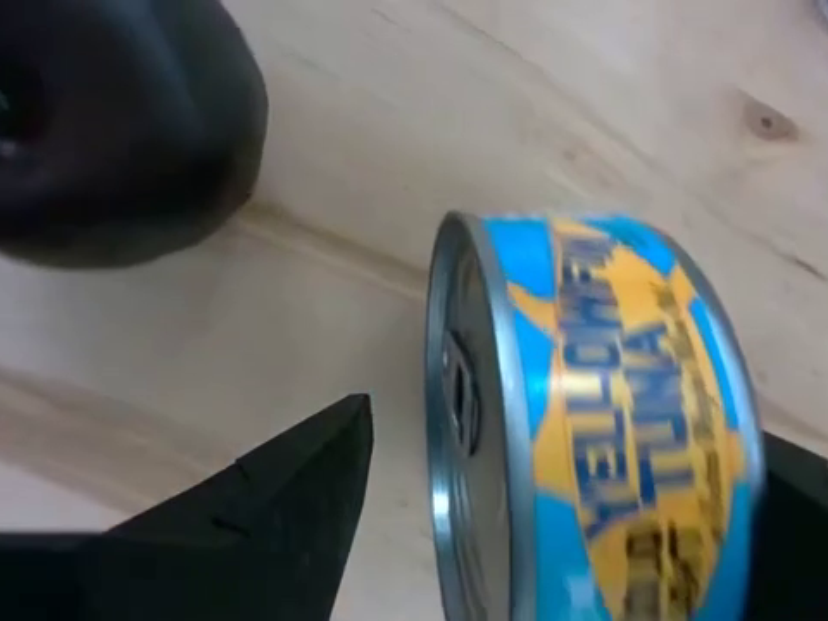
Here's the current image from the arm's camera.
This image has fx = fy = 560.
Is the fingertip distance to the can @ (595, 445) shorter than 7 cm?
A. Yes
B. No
A
